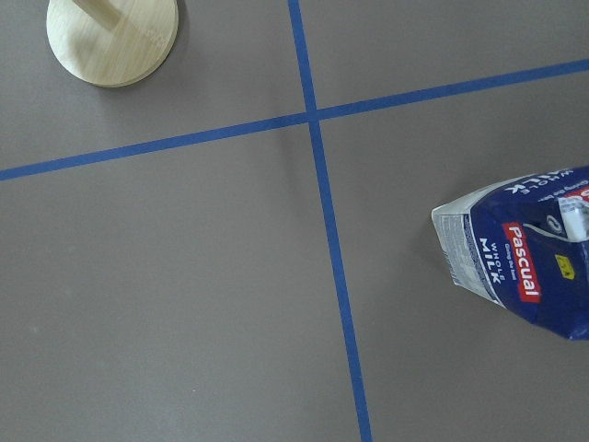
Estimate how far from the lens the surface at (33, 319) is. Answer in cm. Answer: 41.5
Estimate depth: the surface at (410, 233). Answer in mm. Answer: 385
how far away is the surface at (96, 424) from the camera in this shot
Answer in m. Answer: 0.409
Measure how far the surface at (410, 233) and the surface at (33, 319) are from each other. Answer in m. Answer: 0.369
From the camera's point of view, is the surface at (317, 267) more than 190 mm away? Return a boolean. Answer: true
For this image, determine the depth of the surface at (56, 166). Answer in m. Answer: 0.413
